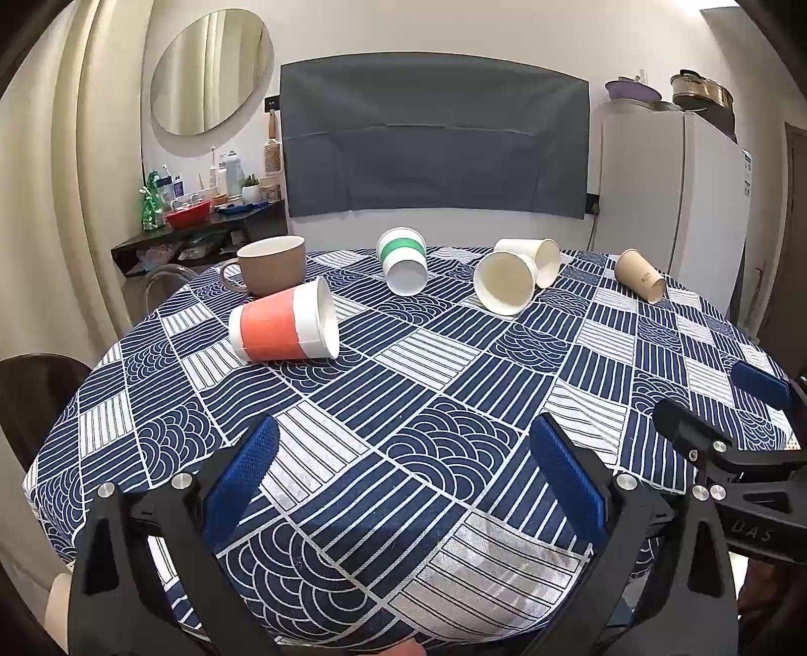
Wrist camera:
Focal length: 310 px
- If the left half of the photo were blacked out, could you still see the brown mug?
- no
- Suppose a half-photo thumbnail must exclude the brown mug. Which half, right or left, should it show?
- right
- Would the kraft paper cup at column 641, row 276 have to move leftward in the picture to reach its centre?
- yes
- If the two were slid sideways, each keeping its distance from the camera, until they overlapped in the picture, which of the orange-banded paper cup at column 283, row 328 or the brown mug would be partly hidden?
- the brown mug
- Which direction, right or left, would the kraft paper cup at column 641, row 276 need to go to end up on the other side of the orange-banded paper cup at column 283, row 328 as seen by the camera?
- left
